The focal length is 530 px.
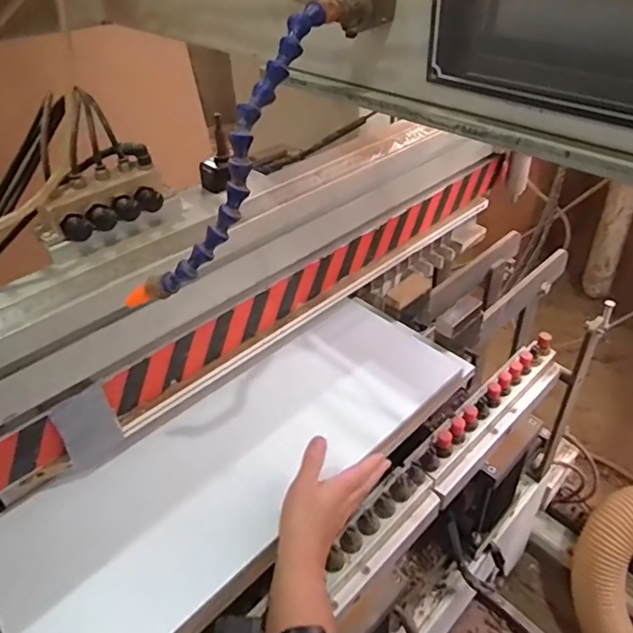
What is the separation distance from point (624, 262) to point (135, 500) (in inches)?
82.34

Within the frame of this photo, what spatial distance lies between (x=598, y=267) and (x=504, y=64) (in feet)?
6.74

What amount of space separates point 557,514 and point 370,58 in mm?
1352

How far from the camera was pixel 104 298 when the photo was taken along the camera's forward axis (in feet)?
1.63

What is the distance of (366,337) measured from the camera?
0.73 metres

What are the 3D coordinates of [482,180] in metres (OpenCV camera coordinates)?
(0.289, -0.239, 0.896)

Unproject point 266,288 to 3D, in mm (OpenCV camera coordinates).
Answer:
(-61, -36, 645)

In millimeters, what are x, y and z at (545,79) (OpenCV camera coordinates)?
(140, -145, 307)

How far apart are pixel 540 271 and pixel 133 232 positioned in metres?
0.67

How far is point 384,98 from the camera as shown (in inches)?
15.50

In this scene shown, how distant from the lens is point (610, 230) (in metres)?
1.97

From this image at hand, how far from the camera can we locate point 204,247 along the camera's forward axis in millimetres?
353

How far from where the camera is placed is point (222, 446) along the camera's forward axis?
1.979 feet

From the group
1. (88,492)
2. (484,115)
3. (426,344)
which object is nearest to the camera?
(484,115)

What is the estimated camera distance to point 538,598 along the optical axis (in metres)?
1.38

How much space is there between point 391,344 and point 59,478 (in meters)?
0.42

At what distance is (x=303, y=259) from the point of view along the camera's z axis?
0.67 metres

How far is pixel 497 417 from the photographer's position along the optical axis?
2.776ft

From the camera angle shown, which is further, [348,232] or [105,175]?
[348,232]

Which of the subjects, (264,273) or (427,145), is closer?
(264,273)

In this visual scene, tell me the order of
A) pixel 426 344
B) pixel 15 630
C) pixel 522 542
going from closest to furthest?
pixel 15 630 < pixel 426 344 < pixel 522 542

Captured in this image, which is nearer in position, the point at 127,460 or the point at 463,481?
the point at 127,460

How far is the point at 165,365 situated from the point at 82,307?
128 mm
